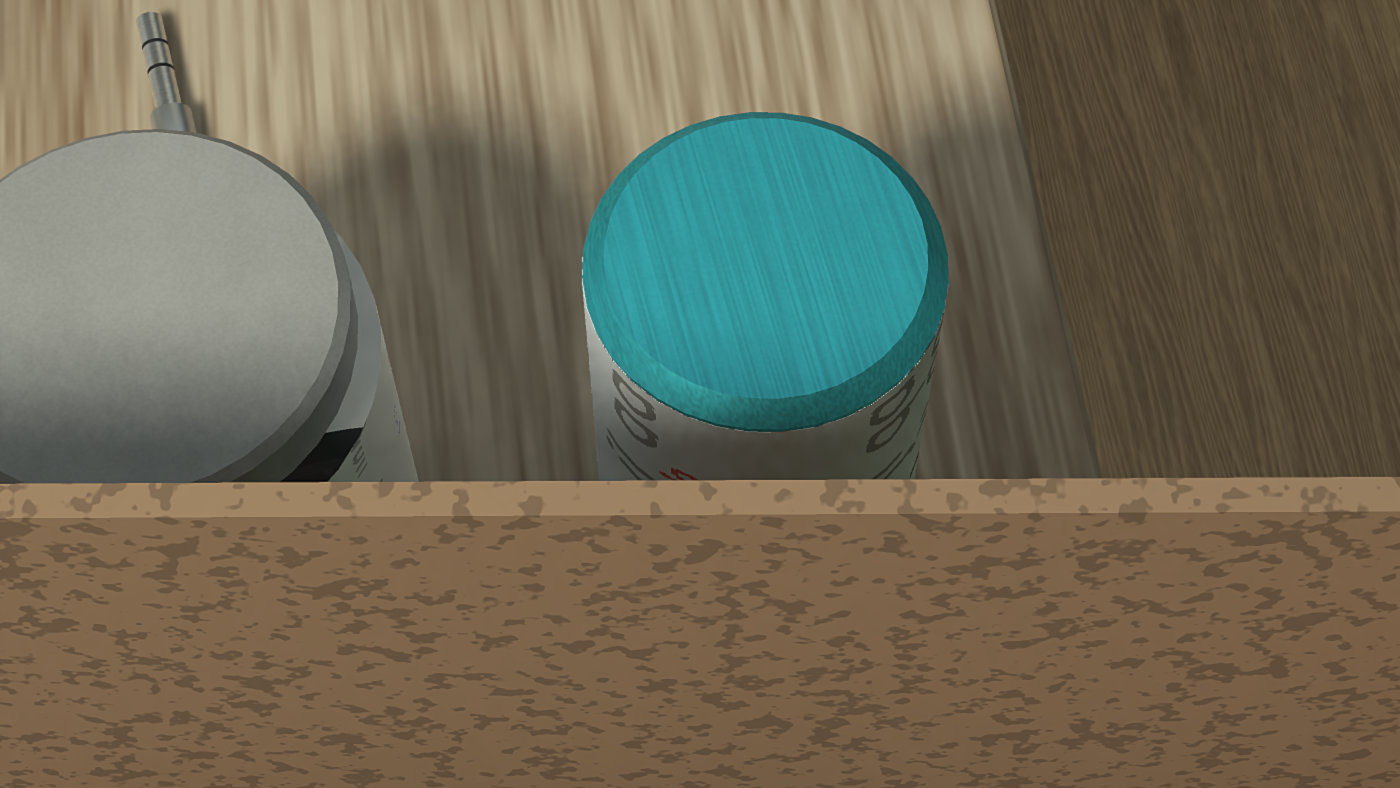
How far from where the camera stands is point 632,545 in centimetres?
31.8

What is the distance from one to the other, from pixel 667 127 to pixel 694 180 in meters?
0.15

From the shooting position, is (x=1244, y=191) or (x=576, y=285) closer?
(x=576, y=285)

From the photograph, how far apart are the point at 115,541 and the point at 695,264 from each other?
15.0 centimetres

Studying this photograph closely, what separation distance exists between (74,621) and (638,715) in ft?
0.28

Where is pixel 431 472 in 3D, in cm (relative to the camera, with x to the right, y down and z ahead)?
(-6.0, 1.8, 55.6)

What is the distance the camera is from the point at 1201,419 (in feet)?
4.42

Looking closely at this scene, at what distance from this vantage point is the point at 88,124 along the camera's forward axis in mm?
598

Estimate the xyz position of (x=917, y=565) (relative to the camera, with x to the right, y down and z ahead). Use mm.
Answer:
(29, 23, 324)

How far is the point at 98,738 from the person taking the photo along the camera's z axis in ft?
1.26

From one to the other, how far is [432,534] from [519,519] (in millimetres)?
12

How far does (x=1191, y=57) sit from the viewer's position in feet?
4.78

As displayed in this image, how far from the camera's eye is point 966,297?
0.58 meters

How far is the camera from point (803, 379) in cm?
42.9

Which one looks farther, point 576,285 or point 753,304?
point 576,285

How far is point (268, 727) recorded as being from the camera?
1.245ft

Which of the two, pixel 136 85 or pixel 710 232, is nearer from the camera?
pixel 710 232
